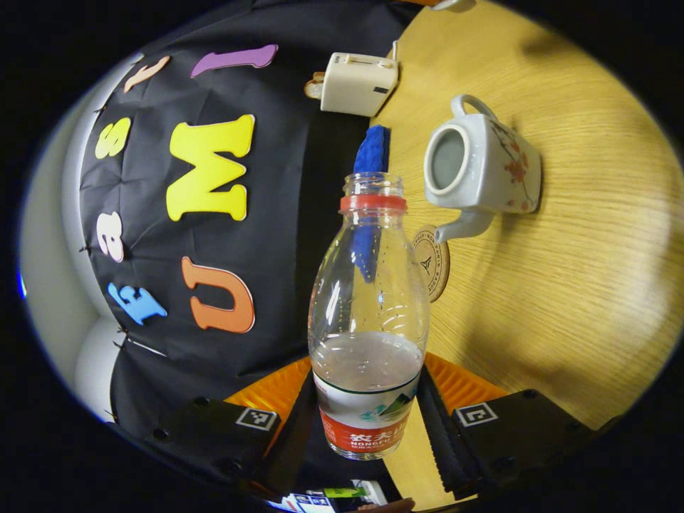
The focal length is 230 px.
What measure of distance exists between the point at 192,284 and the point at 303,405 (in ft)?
2.468

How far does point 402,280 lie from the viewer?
0.285 ft

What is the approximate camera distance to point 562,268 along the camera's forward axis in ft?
0.311

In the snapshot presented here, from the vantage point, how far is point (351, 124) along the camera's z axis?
54.5cm

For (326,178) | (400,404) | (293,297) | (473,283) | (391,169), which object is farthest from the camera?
(293,297)

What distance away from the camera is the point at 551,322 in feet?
0.318

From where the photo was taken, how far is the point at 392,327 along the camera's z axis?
0.275ft

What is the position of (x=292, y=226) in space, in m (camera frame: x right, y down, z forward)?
(-0.133, -0.091, 0.592)

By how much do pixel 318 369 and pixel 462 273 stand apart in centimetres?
18.1

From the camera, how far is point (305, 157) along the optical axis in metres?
0.546

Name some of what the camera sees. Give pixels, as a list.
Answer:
- open teapot [480, 172]
- water bottle [368, 313]

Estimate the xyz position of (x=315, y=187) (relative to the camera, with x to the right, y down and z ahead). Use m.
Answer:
(-0.073, -0.206, 0.570)

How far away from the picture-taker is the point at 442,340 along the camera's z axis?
0.225 meters

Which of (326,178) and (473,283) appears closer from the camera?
(473,283)

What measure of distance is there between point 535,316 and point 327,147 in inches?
23.86

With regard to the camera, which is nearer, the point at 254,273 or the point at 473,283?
the point at 473,283

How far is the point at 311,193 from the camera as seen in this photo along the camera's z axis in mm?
572

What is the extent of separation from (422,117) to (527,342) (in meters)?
0.370
